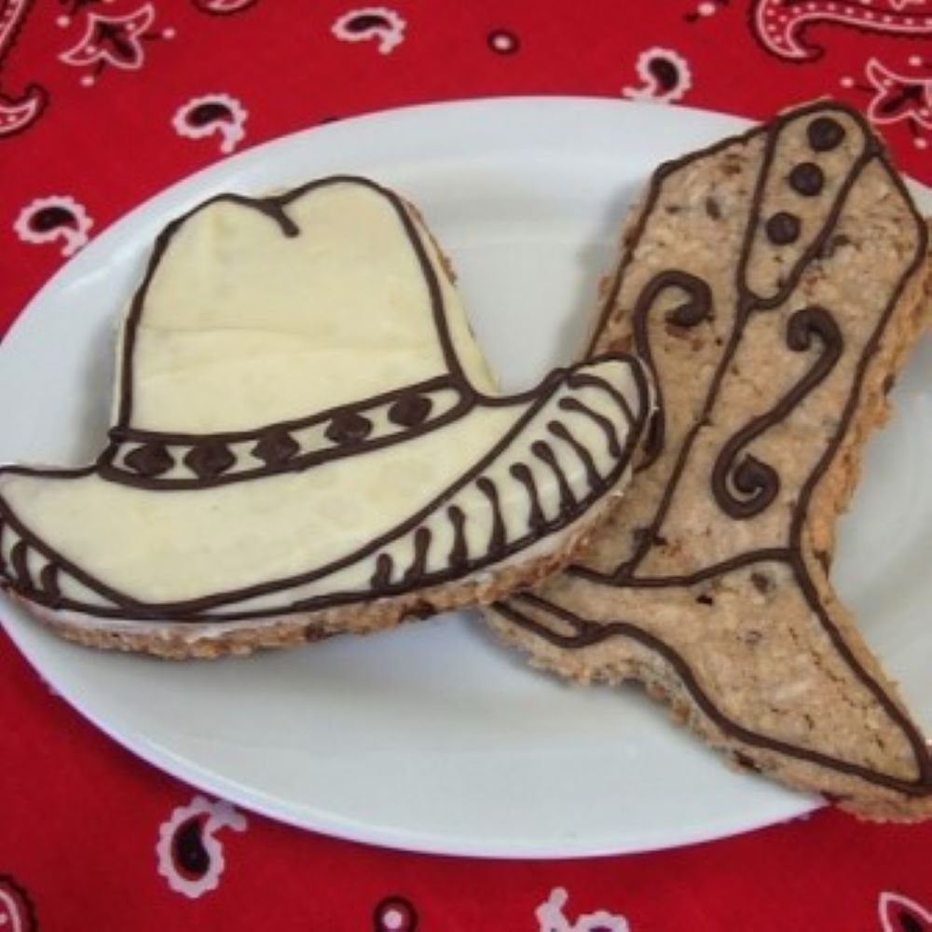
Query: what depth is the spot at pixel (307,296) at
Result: 338 millimetres
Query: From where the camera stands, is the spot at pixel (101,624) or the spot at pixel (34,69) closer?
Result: The spot at pixel (101,624)
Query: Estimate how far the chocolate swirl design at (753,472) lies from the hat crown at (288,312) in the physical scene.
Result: 74 millimetres
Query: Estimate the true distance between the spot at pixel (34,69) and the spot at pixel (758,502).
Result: 164 millimetres
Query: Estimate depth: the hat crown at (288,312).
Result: 337 millimetres
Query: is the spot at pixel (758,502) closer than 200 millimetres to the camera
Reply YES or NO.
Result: NO
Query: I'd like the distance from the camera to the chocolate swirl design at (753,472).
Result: 329 millimetres
